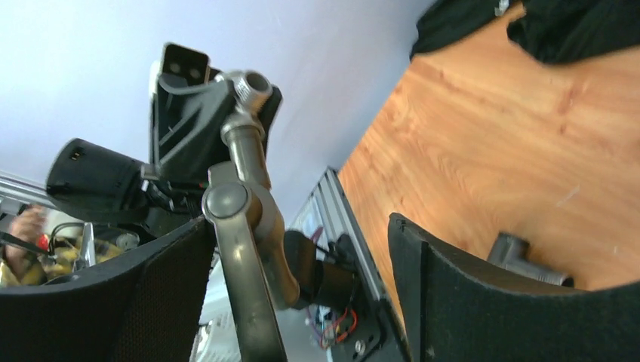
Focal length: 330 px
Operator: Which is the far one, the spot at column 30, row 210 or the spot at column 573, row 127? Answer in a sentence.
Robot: It would be the spot at column 30, row 210.
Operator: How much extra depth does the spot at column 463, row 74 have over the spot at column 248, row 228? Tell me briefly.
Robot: Roughly 12.7 in farther from the camera.
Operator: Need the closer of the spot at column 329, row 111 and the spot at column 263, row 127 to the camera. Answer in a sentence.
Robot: The spot at column 263, row 127 is nearer the lens.
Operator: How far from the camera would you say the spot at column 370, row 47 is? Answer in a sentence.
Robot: The depth is 23.7 in.
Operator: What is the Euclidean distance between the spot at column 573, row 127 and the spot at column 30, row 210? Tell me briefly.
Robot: Somewhere around 34.3 in.
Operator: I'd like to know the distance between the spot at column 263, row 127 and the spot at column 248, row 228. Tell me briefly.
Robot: About 3.8 in apart.
